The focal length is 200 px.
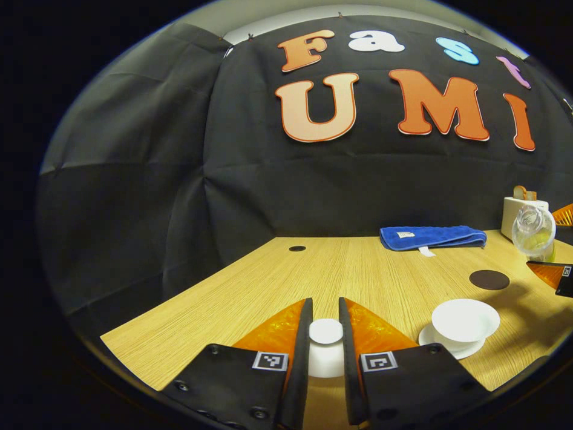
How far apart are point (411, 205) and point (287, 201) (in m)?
0.444

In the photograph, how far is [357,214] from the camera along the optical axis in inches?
25.39

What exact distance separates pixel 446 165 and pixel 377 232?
37.5cm

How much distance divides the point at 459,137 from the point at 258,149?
0.731 meters

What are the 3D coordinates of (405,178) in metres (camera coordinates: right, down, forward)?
(0.383, -0.141, 0.537)

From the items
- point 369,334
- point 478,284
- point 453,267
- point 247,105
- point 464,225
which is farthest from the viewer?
point 247,105

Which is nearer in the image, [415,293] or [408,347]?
[408,347]

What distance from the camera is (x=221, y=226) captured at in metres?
0.787

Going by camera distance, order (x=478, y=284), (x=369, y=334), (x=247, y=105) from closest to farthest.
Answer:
1. (x=369, y=334)
2. (x=478, y=284)
3. (x=247, y=105)

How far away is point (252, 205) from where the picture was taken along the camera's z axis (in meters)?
0.753

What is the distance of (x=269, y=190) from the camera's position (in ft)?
2.367

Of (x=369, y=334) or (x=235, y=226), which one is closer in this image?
(x=369, y=334)

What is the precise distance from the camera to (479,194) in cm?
40.6

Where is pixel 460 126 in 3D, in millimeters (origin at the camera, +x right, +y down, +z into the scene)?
(551, -350, 374)

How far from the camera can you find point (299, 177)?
0.675 metres

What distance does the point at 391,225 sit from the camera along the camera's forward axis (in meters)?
0.606

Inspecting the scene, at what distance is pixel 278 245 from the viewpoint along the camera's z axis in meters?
0.700

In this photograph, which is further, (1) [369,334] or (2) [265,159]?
(2) [265,159]

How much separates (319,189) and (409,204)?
0.320 m

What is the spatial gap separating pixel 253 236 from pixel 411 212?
616mm

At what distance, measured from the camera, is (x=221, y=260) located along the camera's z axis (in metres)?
0.820

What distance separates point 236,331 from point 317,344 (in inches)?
8.26

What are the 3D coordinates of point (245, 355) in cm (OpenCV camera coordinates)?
(-2.3, 7.1, 6.4)
